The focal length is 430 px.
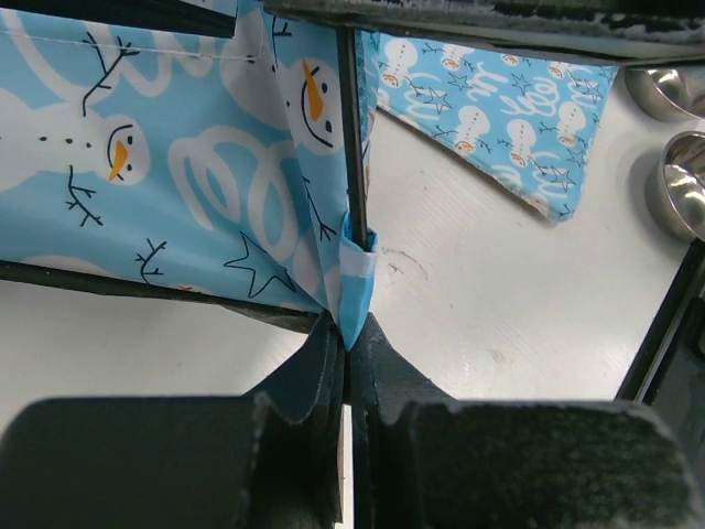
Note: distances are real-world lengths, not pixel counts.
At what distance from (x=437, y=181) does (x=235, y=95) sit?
288mm

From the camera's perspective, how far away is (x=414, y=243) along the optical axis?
1.256ft

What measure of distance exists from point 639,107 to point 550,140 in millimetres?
164

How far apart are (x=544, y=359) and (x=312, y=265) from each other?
0.32 metres

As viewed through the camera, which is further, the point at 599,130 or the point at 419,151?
the point at 599,130

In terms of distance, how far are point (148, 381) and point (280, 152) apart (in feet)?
0.74

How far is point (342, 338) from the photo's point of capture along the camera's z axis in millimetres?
117

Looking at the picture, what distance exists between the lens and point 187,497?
0.096 ft

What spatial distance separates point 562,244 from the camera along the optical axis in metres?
0.43

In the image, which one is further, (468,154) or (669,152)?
(669,152)

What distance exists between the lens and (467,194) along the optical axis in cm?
41.1

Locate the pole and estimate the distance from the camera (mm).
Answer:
(350, 133), 106 mm

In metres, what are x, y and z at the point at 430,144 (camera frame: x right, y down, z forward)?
(0.072, -0.121, 0.414)

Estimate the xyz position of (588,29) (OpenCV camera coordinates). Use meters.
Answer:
(0.037, -0.039, 0.068)

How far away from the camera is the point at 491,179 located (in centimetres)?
42.3

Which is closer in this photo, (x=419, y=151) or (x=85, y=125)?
(x=85, y=125)

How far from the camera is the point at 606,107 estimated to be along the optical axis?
493 millimetres

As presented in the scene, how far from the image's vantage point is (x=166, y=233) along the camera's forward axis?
0.15 m
